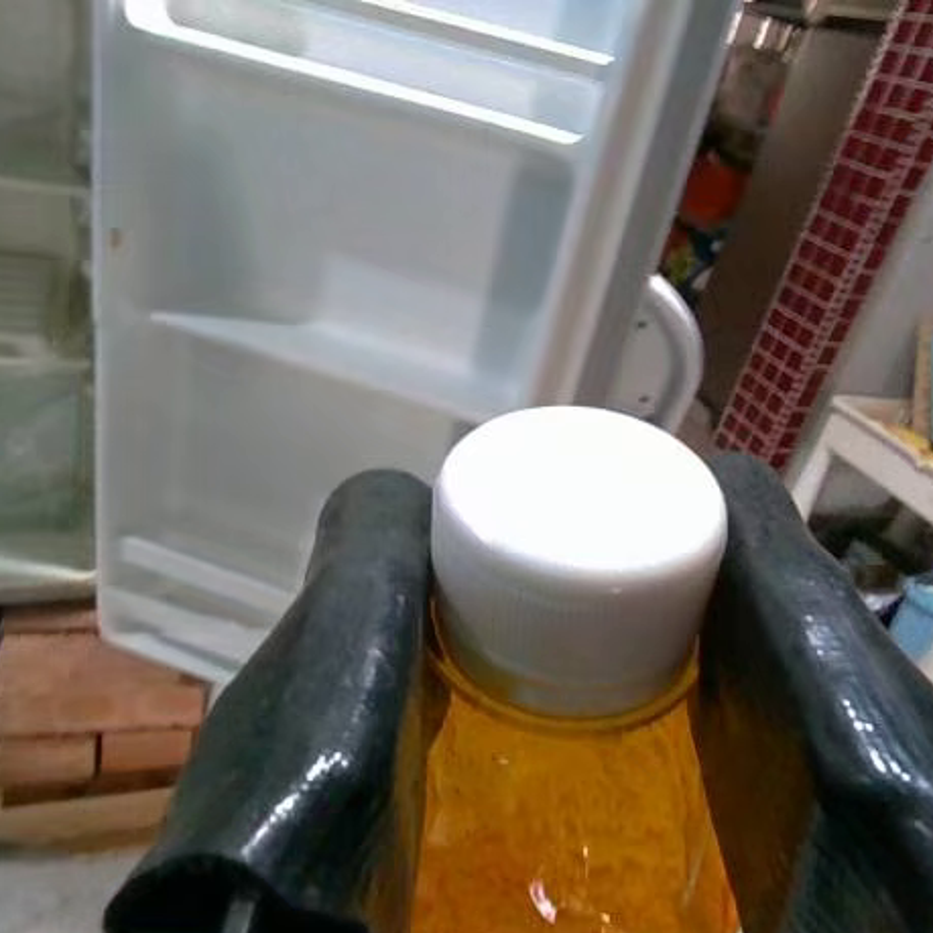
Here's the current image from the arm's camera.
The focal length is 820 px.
**Is the white cap at pixel (580, 523) slimmer than 5.1 cm?**
yes

**Tell me whether the white cap at pixel (580, 523) needs to go down or up in the image to reach the orange juice bottle.**
down

